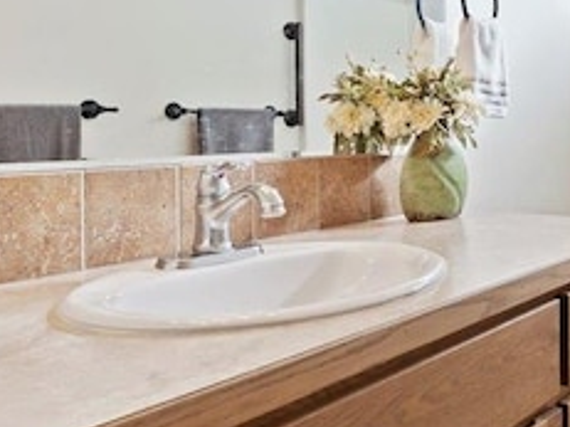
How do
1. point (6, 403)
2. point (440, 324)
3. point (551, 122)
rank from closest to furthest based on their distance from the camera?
1. point (6, 403)
2. point (440, 324)
3. point (551, 122)

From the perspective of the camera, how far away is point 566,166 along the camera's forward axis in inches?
82.8

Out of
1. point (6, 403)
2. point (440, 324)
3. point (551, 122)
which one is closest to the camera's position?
point (6, 403)

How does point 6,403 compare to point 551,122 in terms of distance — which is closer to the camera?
point 6,403

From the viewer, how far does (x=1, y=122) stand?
1080 mm

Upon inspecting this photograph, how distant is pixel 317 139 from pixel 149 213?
16.3 inches

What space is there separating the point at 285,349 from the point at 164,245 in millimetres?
570

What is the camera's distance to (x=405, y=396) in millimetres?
809

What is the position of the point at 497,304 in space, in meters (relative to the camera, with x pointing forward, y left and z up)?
(0.92, -0.28, -0.12)

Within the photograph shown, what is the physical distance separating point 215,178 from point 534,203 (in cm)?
115

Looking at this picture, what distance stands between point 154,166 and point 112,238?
0.41 feet

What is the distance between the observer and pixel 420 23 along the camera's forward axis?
1644 mm

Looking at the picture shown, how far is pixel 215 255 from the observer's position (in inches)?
44.6

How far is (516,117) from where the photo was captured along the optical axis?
1900 millimetres

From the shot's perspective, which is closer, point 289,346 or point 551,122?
point 289,346

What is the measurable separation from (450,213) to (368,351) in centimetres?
83

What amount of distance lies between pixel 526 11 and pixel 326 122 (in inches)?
32.9

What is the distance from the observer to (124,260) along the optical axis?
3.94ft

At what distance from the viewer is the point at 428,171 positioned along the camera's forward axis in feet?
4.90

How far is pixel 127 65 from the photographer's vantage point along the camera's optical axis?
47.2 inches

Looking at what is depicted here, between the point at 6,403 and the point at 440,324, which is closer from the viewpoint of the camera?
the point at 6,403

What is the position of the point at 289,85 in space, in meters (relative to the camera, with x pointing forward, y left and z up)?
(1.43, -0.01, 0.26)

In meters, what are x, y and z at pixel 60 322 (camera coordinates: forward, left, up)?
(0.85, 0.22, -0.11)
